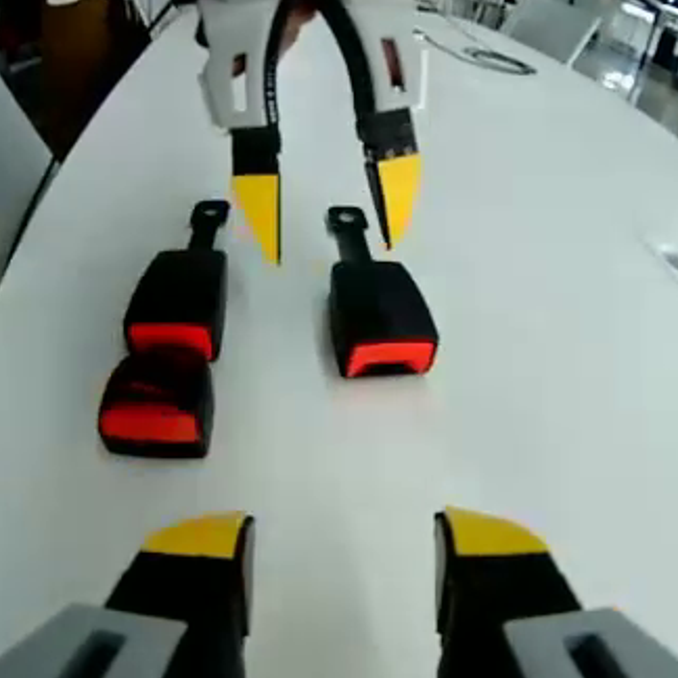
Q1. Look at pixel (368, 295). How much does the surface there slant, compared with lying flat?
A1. about 7°

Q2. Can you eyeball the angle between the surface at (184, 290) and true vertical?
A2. about 84°

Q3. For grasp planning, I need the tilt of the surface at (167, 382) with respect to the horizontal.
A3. about 13°

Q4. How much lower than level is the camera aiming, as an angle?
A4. about 49°

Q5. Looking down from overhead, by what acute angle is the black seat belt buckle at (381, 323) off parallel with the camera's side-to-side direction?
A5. about 78°

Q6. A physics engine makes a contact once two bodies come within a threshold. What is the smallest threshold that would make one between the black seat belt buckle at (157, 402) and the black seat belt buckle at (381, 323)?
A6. about 6 cm

